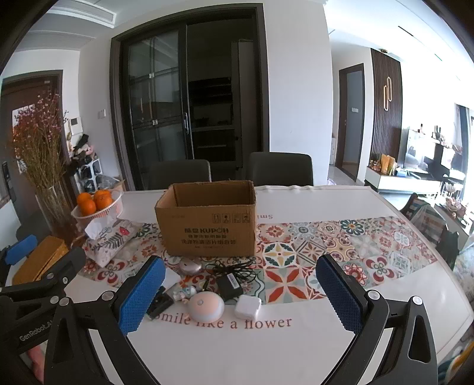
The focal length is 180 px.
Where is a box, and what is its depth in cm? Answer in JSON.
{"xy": [206, 218], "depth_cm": 39.3}
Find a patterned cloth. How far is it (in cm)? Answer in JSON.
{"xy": [377, 250], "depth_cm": 41.7}
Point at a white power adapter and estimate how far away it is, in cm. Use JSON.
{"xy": [247, 306], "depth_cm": 30.1}
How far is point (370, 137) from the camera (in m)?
2.144
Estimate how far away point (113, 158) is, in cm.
161.9
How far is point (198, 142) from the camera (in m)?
1.855
